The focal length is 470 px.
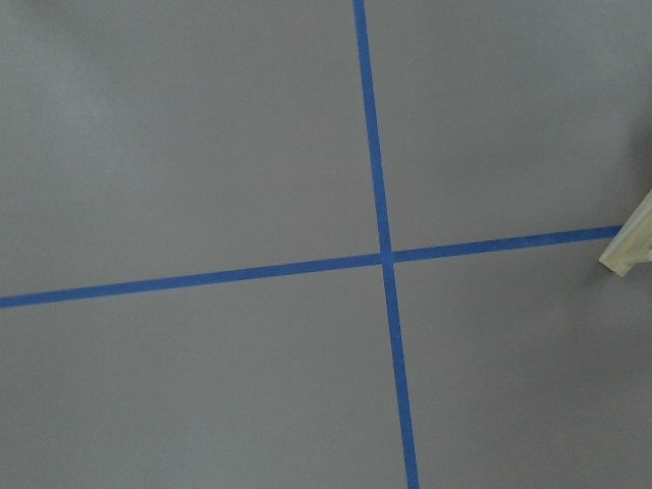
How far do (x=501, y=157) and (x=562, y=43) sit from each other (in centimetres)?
11.7

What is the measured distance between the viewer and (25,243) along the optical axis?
449 millimetres

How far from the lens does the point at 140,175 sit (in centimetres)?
44.4

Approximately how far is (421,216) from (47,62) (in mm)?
388

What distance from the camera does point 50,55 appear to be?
0.457 metres

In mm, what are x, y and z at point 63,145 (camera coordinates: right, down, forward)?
(-251, -97, 451)

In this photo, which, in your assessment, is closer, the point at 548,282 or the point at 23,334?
the point at 548,282

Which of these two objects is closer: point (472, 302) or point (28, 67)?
point (472, 302)

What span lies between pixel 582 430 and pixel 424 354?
0.147m

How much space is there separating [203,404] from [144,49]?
13.31 inches

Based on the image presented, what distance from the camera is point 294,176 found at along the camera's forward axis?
43.3cm

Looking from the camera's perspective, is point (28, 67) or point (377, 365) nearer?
point (377, 365)

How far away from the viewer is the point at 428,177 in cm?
42.5

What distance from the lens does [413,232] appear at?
423 millimetres

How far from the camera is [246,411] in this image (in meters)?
0.425

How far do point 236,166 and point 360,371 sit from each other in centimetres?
21.7

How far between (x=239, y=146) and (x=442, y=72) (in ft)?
0.645

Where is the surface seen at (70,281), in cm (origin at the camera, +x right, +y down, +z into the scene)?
(-24.0, 3.3, 44.4)

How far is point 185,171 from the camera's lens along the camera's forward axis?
44.1cm

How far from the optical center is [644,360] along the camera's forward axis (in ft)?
1.319

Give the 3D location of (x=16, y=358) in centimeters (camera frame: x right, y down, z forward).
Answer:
(-29.1, 10.5, 44.4)
